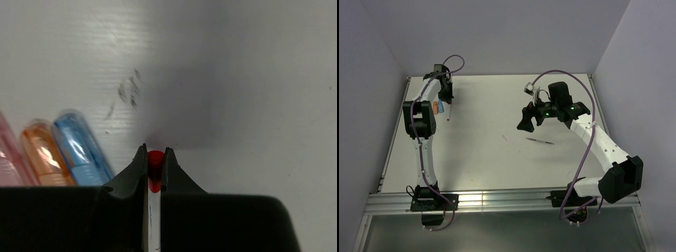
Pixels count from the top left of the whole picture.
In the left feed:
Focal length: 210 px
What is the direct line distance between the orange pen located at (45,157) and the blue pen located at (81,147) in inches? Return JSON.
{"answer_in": 1.1}
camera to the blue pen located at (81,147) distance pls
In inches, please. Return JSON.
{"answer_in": 5.8}
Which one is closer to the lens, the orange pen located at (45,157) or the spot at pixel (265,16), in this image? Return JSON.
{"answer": "spot at pixel (265,16)"}
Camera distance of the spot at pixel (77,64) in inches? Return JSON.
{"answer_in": 5.1}
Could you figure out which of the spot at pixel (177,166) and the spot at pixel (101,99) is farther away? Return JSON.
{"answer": "spot at pixel (101,99)"}
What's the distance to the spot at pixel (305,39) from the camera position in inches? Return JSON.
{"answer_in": 5.0}
